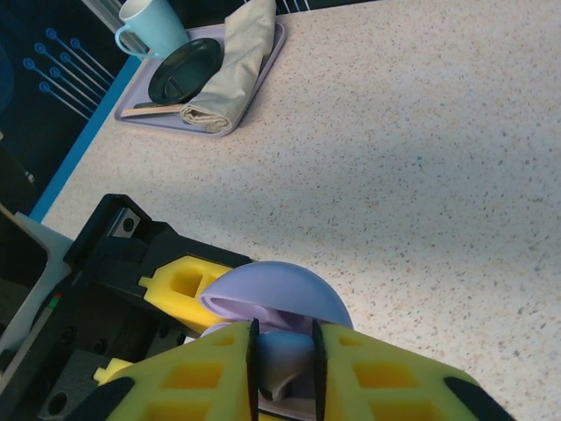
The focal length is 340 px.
vertical gripper-frame offset to the smooth outer shell seen at (275, 293)? Give it in cm.
1.2 centimeters up.
Say the depth of the smooth outer shell seen at (275, 293). Give it in cm.
9.3 centimeters.
Work out how far left or right the smooth outer shell seen at (275, 293) is from the claw. Give it in cm.
0.3 centimeters to the left.
